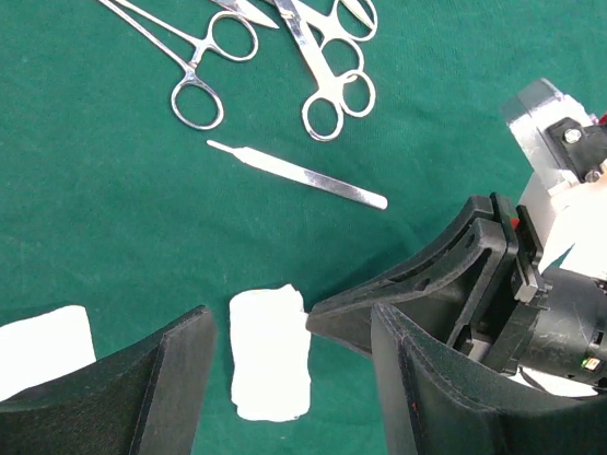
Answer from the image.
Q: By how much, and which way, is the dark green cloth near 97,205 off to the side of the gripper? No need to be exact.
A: 0.10 m to the left
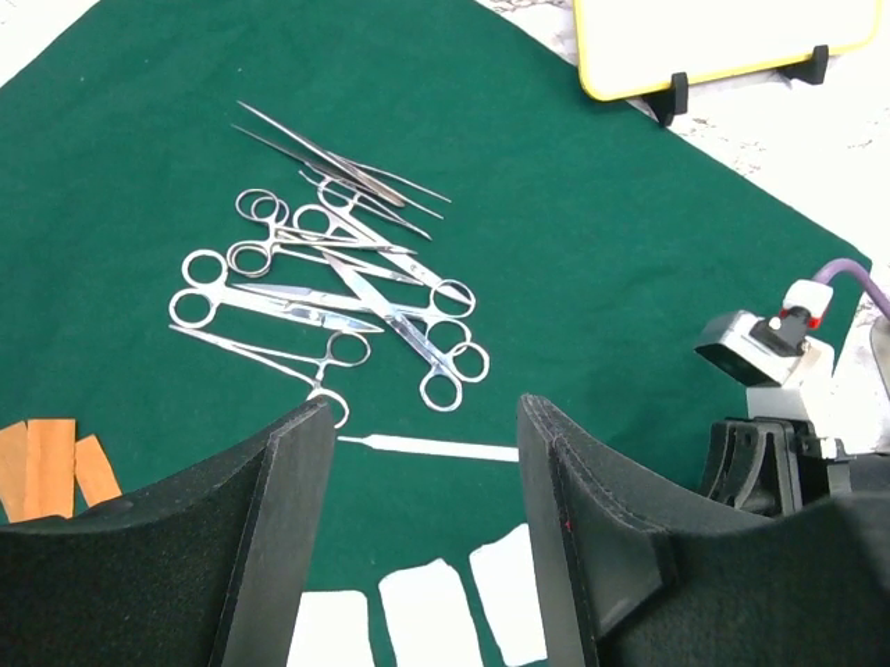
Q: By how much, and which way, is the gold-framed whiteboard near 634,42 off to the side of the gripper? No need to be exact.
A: 0.15 m to the right
